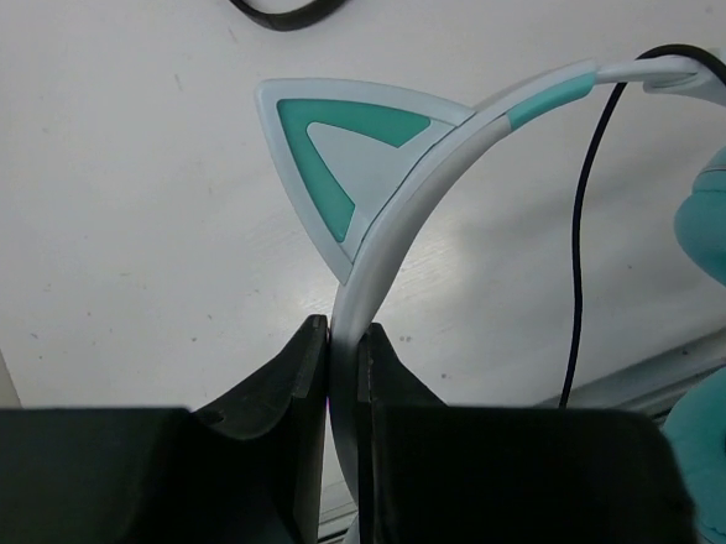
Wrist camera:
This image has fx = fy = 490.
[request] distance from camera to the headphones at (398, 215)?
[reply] Looks like 11.1 centimeters.
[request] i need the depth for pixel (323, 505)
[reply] 40.6 centimeters.
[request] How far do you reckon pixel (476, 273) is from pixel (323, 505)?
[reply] Around 23.2 centimeters, point to point.
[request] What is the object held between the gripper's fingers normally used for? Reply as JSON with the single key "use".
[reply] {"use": "listening to audio"}
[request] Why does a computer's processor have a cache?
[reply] It keeps often-used data close to the processor so it can be read faster than from main memory.
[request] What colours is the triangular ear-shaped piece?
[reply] White and teal green
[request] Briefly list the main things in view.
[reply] Cat-ear headphones, black cable, gripper fingers, white surface
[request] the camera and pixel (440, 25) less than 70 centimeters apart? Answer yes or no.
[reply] Yes.
